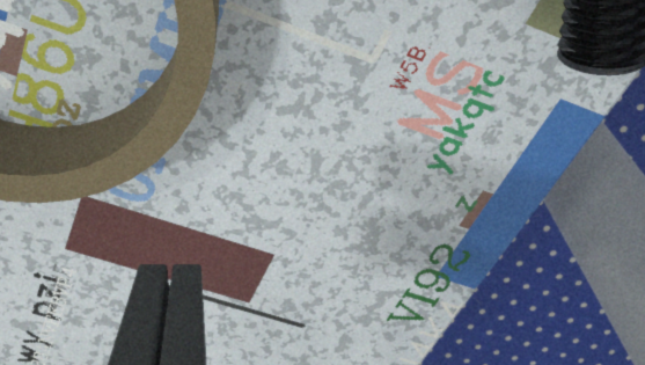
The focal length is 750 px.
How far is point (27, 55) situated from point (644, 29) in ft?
0.468

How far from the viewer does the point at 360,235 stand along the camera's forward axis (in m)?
0.223

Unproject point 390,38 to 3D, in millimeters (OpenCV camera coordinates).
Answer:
(17, -36, 190)

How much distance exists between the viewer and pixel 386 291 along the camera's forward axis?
0.236 metres

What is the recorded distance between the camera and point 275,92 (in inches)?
7.68

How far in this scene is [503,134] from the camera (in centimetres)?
20.8

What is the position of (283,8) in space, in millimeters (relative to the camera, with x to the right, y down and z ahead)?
(-10, -42, 183)

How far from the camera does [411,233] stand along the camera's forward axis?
224mm

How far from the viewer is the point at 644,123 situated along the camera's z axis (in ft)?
3.058

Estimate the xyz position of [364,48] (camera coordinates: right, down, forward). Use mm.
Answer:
(10, -34, 190)

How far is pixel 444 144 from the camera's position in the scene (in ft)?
0.682

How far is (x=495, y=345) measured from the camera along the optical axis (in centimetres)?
112.6

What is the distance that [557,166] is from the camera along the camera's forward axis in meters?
0.215
